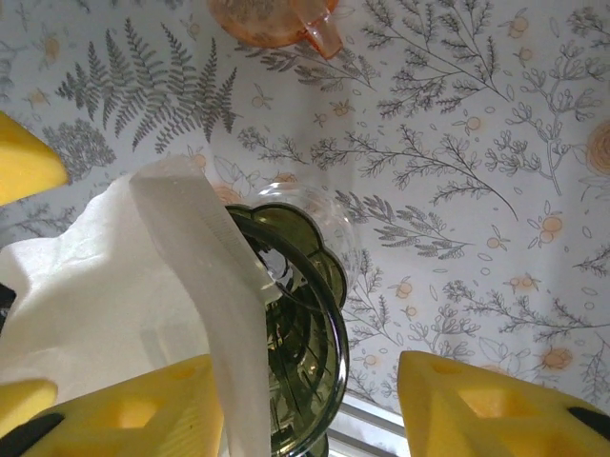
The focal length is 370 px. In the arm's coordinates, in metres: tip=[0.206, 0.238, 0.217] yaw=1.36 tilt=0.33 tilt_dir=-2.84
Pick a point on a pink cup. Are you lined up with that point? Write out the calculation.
Pink cup: pixel (272, 14)
Spot straight below the gripper: (327, 320)
Offset right in the picture ≈ -0.058 m
Offset up in the picture ≈ 0.165 m
Picture right, in the arm's axes = (cos(yaw), sin(yaw)) = (cos(1.36), sin(1.36)) = (0.209, 0.978)
Picture up, in the arm's axes = (-sin(yaw), cos(yaw)) = (-0.978, 0.209)
Move = offset right × picture right + offset up × picture up = -0.058 × (0.209, 0.978) + 0.165 × (-0.978, 0.209) = (-0.173, -0.022) m
Goal = tip + move = (0.206, 0.238) + (-0.173, -0.022) = (0.033, 0.216) m
Distance to move = √((-0.173)² + (-0.022)²) = 0.174 m
Lined up (within 0.02 m)? 0.174 ≥ 0.02, so no
